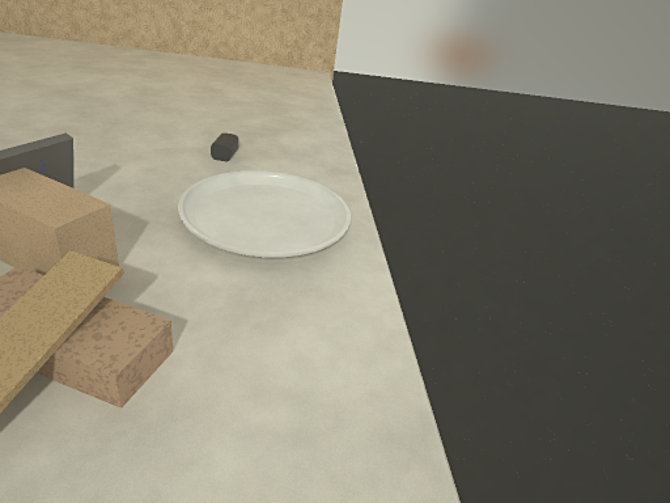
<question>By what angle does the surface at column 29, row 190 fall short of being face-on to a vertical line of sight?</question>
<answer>~0 deg.</answer>
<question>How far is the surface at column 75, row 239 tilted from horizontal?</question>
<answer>~90 deg.</answer>
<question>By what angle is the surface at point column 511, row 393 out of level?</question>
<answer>~0 deg.</answer>
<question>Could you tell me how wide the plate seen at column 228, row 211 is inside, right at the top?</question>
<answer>~16.2 centimeters.</answer>
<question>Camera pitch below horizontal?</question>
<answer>~33 deg.</answer>
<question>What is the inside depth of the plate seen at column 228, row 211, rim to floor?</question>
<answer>~1.0 centimeters.</answer>
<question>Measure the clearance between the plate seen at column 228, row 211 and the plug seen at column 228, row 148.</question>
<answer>~5.4 centimeters.</answer>
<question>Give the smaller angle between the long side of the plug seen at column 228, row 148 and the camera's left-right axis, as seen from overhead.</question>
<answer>~85 deg.</answer>
